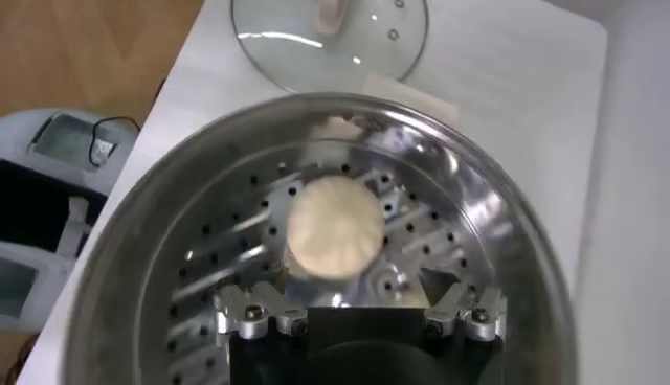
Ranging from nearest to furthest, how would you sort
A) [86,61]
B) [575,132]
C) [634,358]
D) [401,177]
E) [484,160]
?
[484,160], [401,177], [634,358], [575,132], [86,61]

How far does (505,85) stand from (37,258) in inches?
42.03

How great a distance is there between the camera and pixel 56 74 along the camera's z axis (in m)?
1.21

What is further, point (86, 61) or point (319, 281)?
point (86, 61)

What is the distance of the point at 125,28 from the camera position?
4.163ft

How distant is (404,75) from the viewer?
0.48 meters

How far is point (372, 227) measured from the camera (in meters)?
0.24

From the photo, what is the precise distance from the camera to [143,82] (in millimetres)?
1232

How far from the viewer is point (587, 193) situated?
1.585ft

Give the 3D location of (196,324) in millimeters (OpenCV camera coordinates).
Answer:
(-107, 98, 256)

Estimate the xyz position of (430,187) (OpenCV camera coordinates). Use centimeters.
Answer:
(7.8, -0.5, 29.0)

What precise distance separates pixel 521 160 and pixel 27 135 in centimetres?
116.9

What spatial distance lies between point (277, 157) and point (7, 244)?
907 mm

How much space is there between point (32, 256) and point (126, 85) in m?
0.68

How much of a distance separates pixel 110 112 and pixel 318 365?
1.38 metres

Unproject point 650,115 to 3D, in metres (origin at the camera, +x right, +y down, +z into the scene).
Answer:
(0.400, -0.101, 0.436)

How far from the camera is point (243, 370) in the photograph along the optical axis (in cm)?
12.3

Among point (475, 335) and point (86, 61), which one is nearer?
point (475, 335)

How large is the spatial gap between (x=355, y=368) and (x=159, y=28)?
150.9cm

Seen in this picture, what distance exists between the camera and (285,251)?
10.74 inches

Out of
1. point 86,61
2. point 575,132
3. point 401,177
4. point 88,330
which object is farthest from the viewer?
point 86,61

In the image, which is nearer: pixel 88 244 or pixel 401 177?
pixel 401 177

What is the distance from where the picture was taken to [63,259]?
32.67 inches
